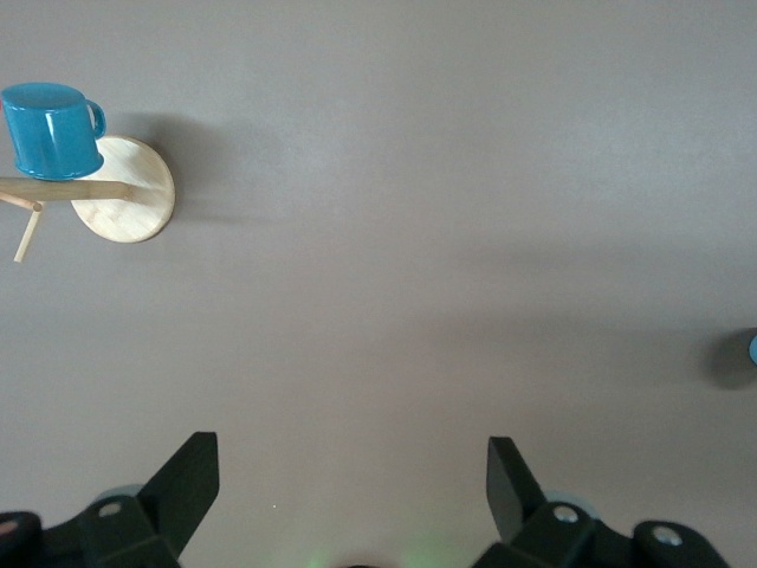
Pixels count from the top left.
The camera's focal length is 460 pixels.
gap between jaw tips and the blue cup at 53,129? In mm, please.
438
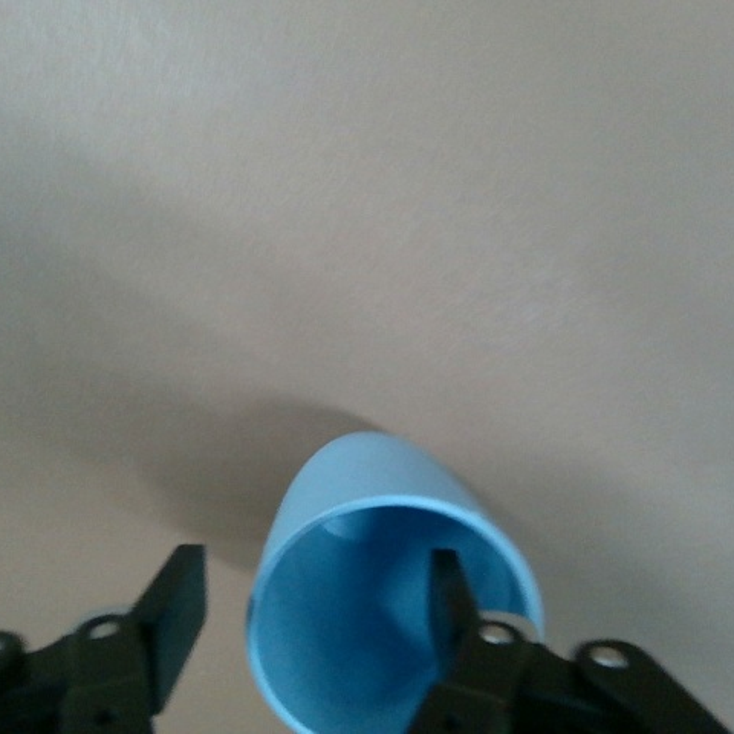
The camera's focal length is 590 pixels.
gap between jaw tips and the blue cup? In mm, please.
36
